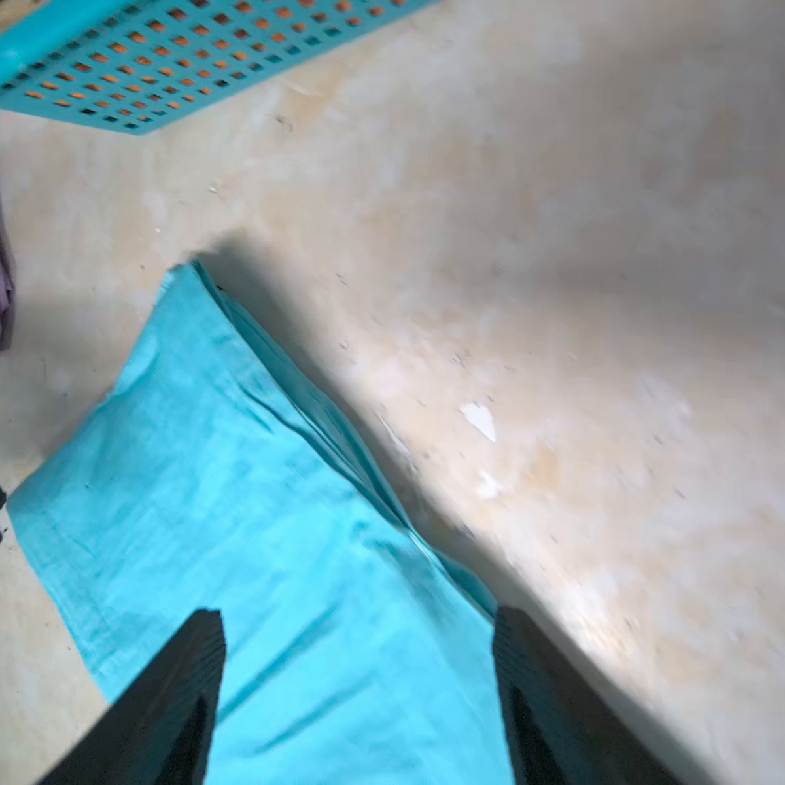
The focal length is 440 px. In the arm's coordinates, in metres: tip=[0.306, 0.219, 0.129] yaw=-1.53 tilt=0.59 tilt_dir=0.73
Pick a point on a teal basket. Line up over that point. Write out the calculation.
Teal basket: pixel (141, 80)
Going straight down, the gripper lands at: (438, 498)
Offset right in the image ~ -0.125 m
Offset up in the image ~ 0.178 m
Image right, in the arm's axes = (cos(yaw), sin(yaw)) = (cos(-1.53), sin(-1.53)) = (0.041, -0.999)
Image up, in the arm's axes = (-sin(yaw), cos(yaw)) = (0.999, 0.041)
Move = offset right * image right + offset up * image up = -0.125 * (0.041, -0.999) + 0.178 * (0.999, 0.041) = (0.173, 0.132) m
New position = tip + move = (0.306, 0.219) + (0.173, 0.132) = (0.479, 0.351) m
Distance to move = sqrt(0.173**2 + 0.132**2) = 0.218 m
Lined up before the move (within 0.02 m)? 0.218 >= 0.02, so no
